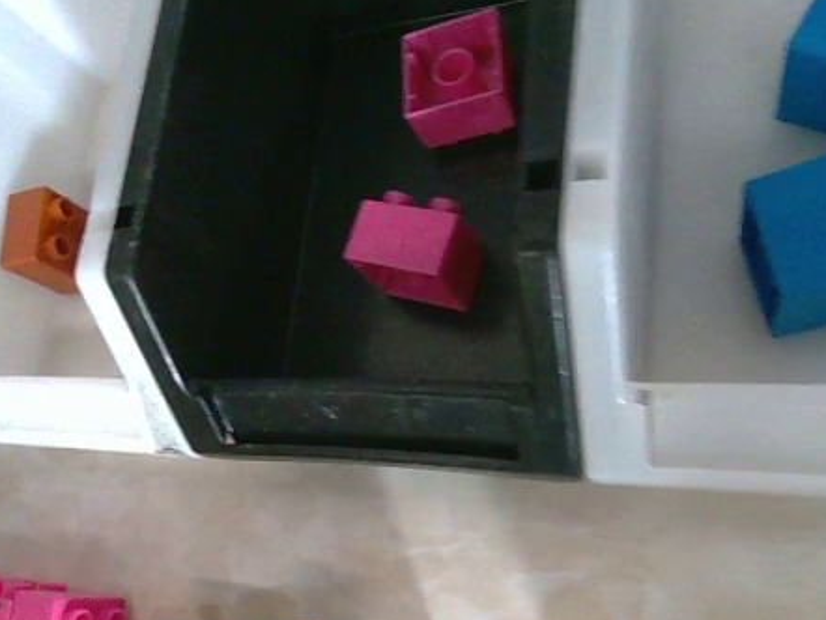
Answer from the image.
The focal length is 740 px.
- If the orange-brown brick at (43, 230) is dragged toward the pink brick at (458, 96), which side of the orange-brown brick at (43, 230) leads, left or right?
- right
- Splitting the image with a vertical line between the orange-brown brick at (43, 230) and the pink brick at (458, 96), is the pink brick at (458, 96) in the left or right part?
- right
